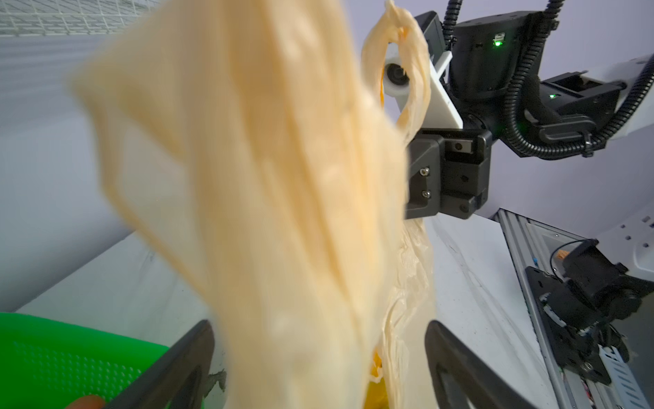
* **distance from camera to the spot at [439, 288] (cm):** 44.9
* **farther one between the spot at [504, 337] and the spot at [558, 183]:** spot at [558, 183]
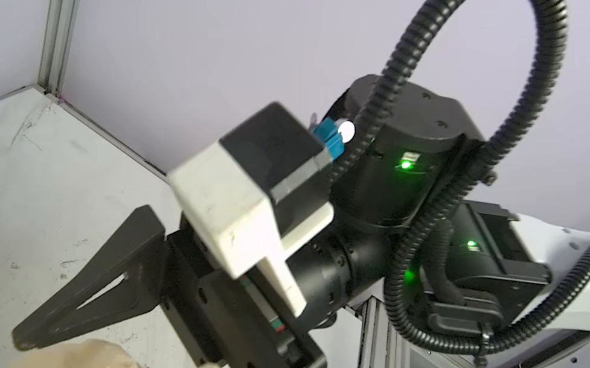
* **distance from camera to the spot at [573, 324] (cm):** 30.0
* **farther one between the spot at [496, 346] and the spot at [375, 101]:** spot at [496, 346]
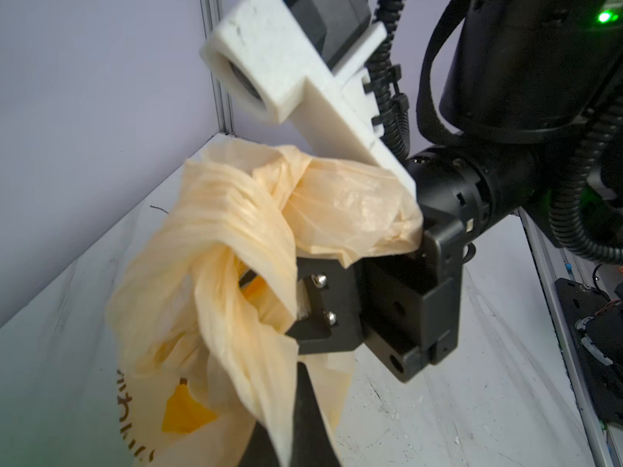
* **distance from camera to the spot at [301, 202] (cm):** 8.4
* **farther one between the spot at [423, 274] and the spot at [71, 304]:** spot at [71, 304]
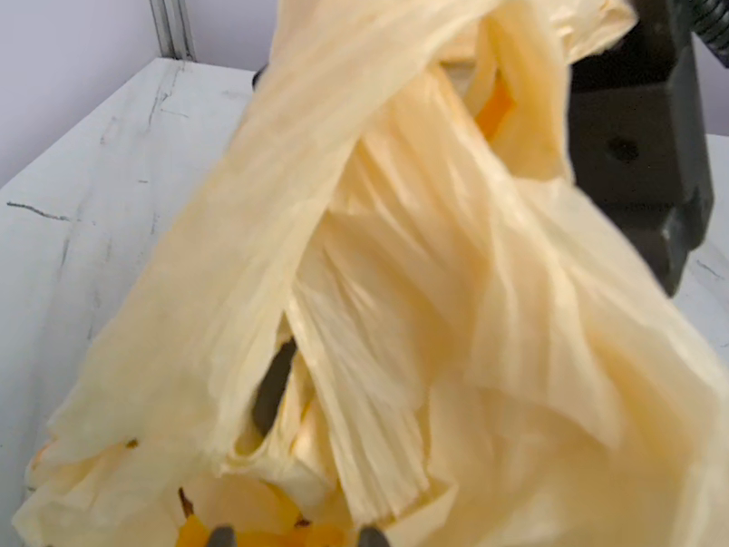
* **distance from camera to the spot at [302, 4] (cm):** 8.4
* **farther one between the spot at [34, 241] and the spot at [265, 325]:** spot at [34, 241]
